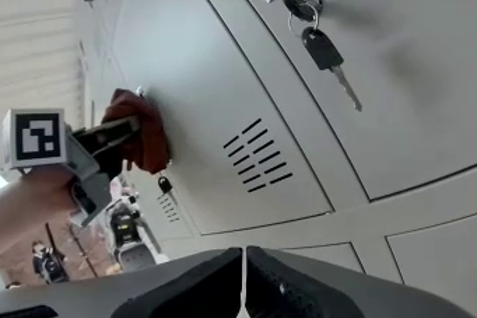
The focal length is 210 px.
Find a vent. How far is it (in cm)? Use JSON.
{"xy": [253, 154], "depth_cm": 20.4}
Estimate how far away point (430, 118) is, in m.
0.10
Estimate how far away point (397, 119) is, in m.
0.11
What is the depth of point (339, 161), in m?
0.15
